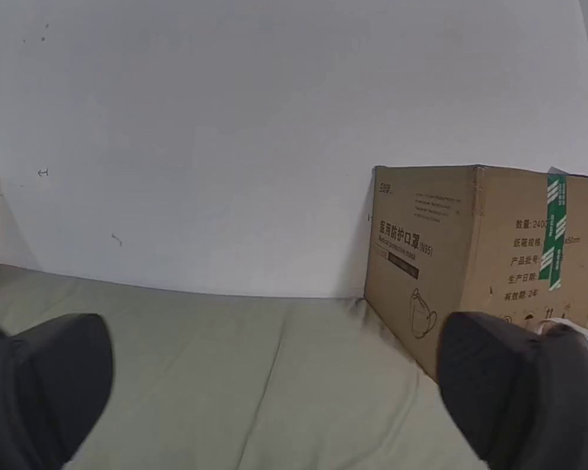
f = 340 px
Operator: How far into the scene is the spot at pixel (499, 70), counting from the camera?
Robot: around 120.2 cm
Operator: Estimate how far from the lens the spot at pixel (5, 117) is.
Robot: around 96.7 cm
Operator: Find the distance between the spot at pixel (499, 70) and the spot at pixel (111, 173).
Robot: around 167.1 cm
